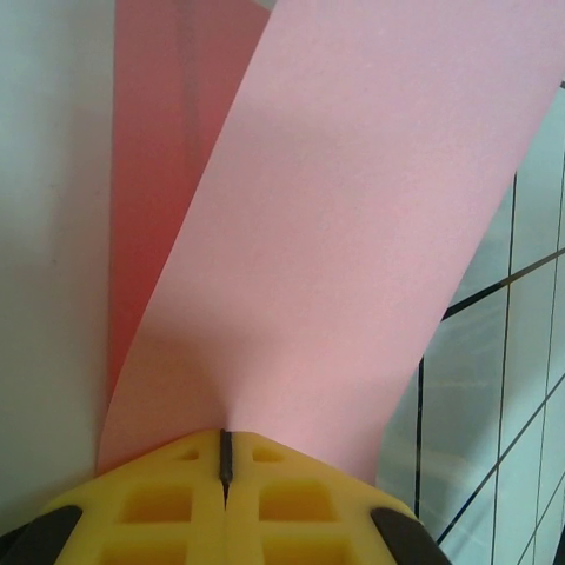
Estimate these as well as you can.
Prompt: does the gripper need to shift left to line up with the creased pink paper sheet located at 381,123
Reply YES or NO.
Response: NO

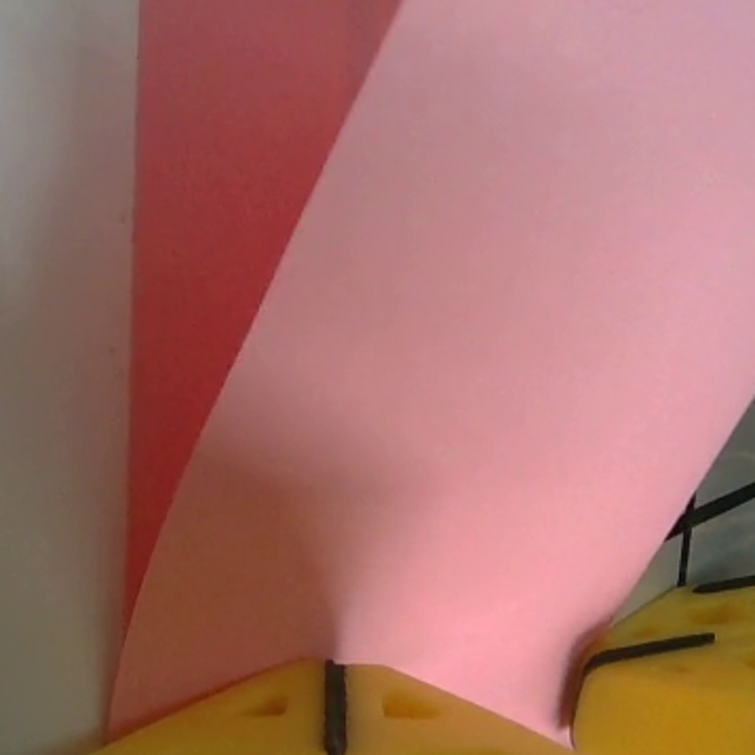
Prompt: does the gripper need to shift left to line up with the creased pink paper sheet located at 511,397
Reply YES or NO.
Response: NO

